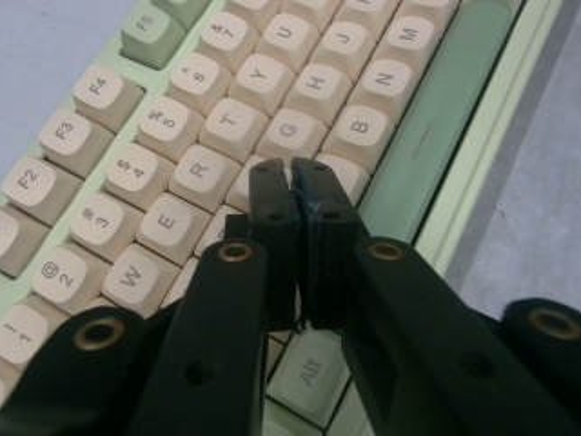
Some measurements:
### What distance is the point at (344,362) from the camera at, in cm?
10.0 cm

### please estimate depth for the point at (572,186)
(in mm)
136 mm

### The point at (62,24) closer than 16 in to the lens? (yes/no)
Yes

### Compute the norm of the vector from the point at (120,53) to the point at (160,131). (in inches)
1.8 in

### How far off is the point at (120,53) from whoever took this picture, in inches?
5.6 in

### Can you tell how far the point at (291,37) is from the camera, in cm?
13.3 cm

